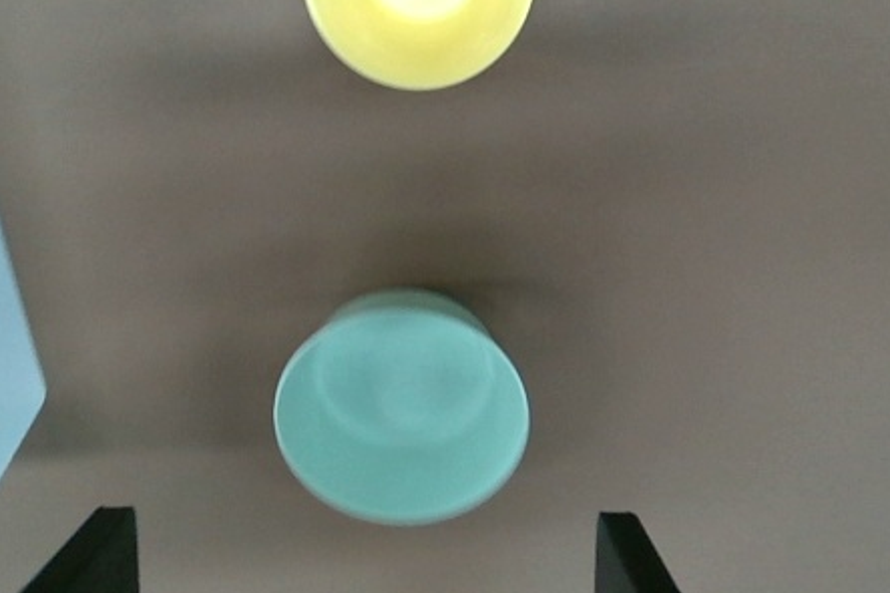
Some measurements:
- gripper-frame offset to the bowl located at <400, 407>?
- left 0.001m, down 0.055m, forward 0.251m
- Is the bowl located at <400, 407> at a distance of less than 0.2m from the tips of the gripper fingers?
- no
